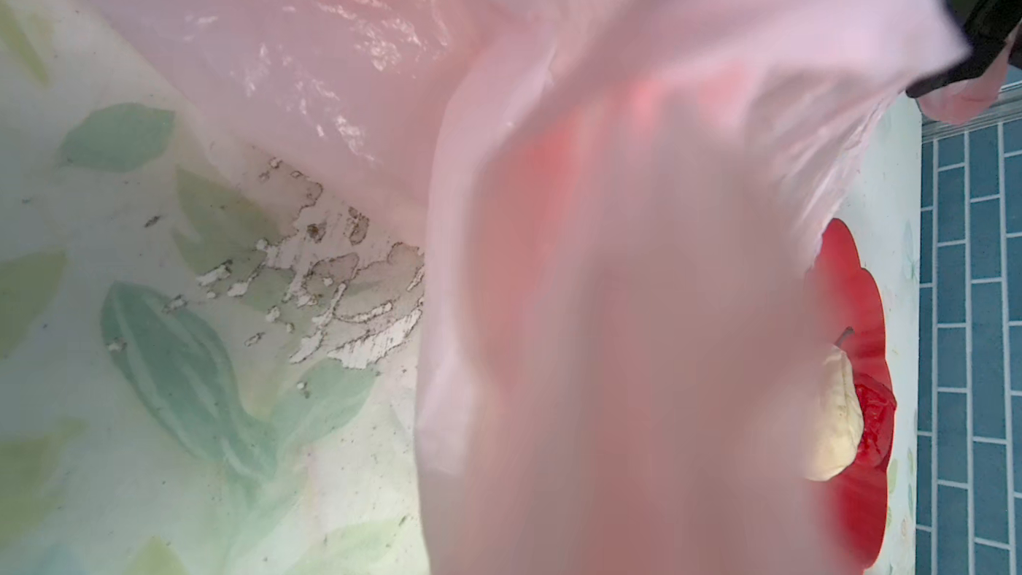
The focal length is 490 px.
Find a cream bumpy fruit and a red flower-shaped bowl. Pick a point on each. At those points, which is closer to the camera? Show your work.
Cream bumpy fruit: pixel (834, 422), depth ≈ 31.5 cm
Red flower-shaped bowl: pixel (858, 292), depth ≈ 39.2 cm
Depths: 31.5 < 39.2
Closer to the camera: cream bumpy fruit
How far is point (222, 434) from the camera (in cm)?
14.6
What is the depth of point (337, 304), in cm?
17.0
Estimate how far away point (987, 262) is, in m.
0.75
